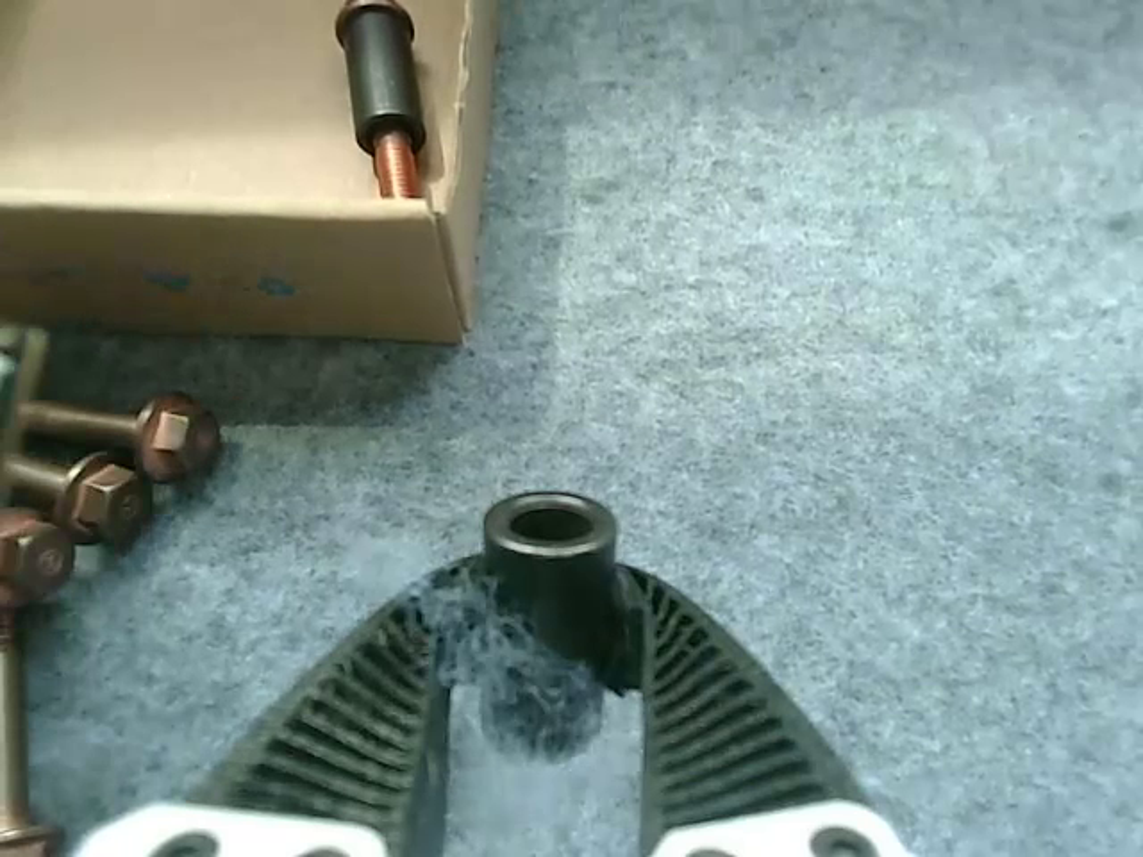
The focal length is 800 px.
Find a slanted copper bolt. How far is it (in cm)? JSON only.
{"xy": [375, 27], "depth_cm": 21.2}
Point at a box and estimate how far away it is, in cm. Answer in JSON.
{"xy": [152, 231], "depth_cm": 15.7}
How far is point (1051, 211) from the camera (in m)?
0.221
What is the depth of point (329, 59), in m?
0.230
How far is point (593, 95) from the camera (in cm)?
23.0
